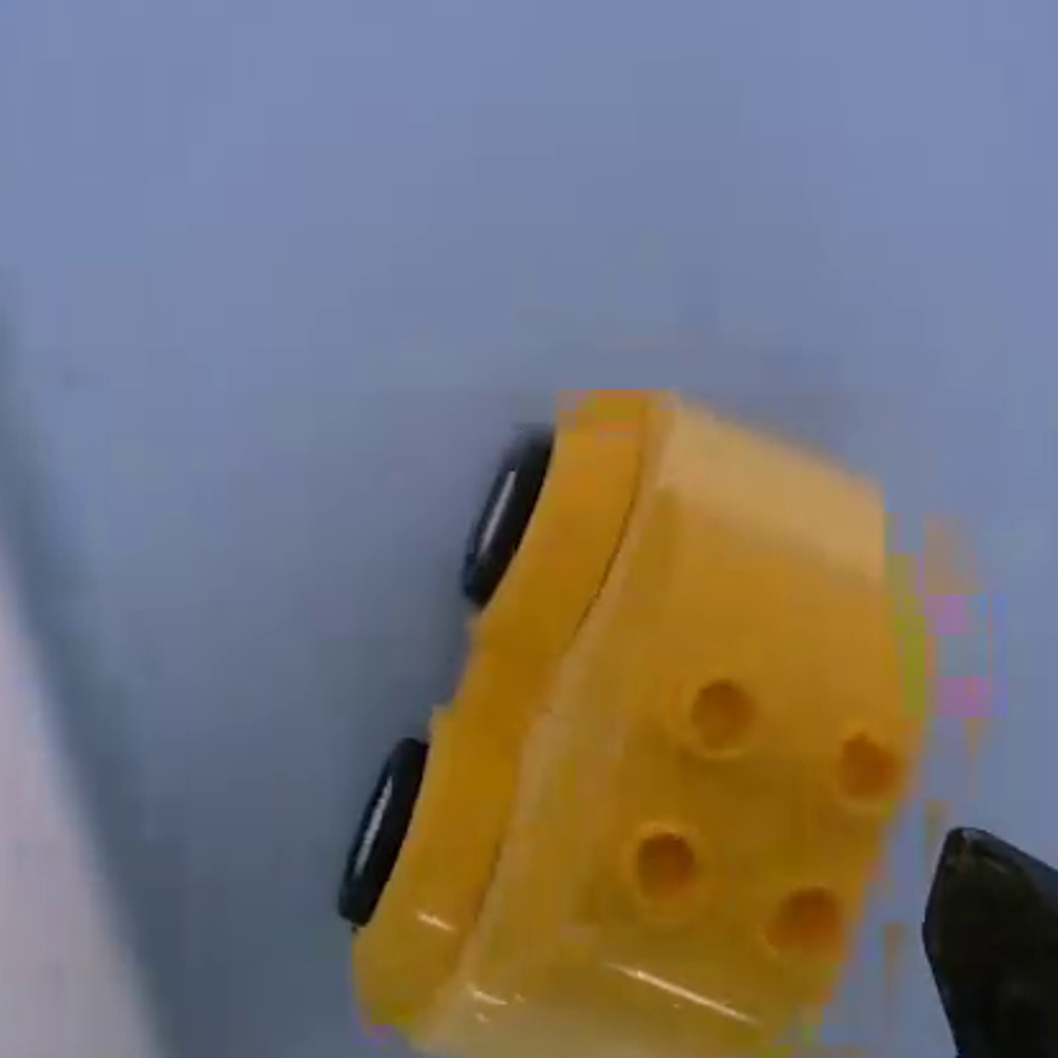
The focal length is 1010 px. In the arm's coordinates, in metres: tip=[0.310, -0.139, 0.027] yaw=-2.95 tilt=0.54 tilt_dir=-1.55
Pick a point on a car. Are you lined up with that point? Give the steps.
Car: pixel (605, 885)
Spot straight below the gripper: (408, 784)
Gap right in the image ~ 0.017 m
Gap up in the image ~ -0.002 m
Image right, in the arm's axes = (cos(yaw), sin(yaw)) = (cos(-2.95), sin(-2.95)) = (-0.982, -0.190)
Image up, in the arm's axes = (-sin(yaw), cos(yaw)) = (0.190, -0.982)
Move = gap right * image right + gap up * image up = 0.017 * (-0.982, -0.190) + (-0.002) * (0.190, -0.982) = (-0.017, -0.001) m
New position = tip + move = (0.310, -0.139) + (-0.017, -0.001) = (0.293, -0.140) m
Length of the move = sqrt((-0.017)**2 + (-0.001)**2) = 0.017 m
Lined up (within 0.02 m)? 0.017 < 0.02, so yes
